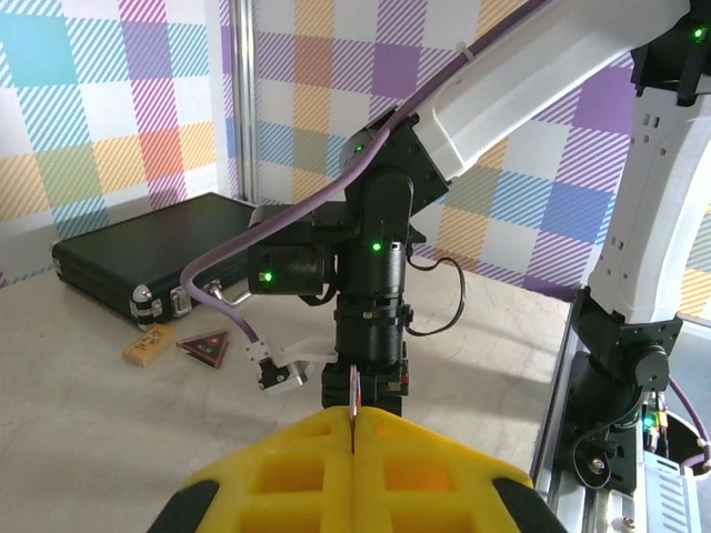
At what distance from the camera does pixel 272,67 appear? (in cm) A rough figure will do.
90 cm.

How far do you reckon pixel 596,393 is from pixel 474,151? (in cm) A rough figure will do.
31 cm.

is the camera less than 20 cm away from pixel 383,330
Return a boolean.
False

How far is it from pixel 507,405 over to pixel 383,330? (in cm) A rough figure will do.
24 cm.

